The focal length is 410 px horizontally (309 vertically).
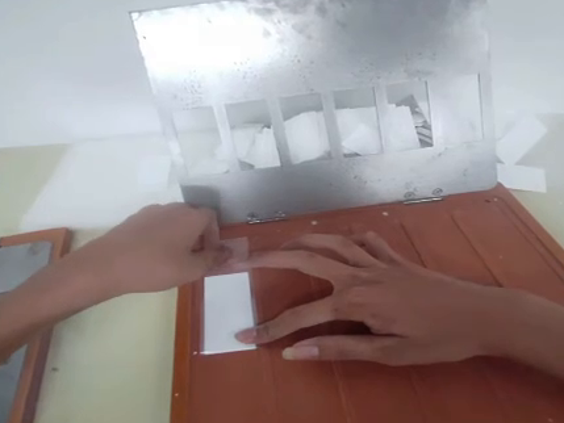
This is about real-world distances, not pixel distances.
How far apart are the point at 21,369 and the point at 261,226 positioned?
221mm

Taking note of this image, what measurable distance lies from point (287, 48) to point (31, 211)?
1.091 ft

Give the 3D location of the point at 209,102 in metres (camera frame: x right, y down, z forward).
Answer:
(-0.061, -0.122, 0.337)

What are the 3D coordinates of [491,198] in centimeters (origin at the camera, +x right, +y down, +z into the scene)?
(19.5, -1.7, 38.6)

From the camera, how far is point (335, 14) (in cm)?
31.2

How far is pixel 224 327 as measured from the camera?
12.33 inches

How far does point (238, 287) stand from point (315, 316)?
0.08 meters

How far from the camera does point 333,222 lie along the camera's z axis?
14.98 inches

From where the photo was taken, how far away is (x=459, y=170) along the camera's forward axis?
377 mm

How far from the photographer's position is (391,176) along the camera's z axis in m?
0.38

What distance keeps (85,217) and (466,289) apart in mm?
347

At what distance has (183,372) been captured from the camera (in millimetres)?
292

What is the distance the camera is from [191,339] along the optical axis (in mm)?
308

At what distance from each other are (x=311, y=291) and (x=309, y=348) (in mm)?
66

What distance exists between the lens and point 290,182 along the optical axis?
379 millimetres

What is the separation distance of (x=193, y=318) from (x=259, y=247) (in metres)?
0.09

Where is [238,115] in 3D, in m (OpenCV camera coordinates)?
(-0.046, -0.137, 0.434)

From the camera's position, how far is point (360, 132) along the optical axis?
38.4 cm
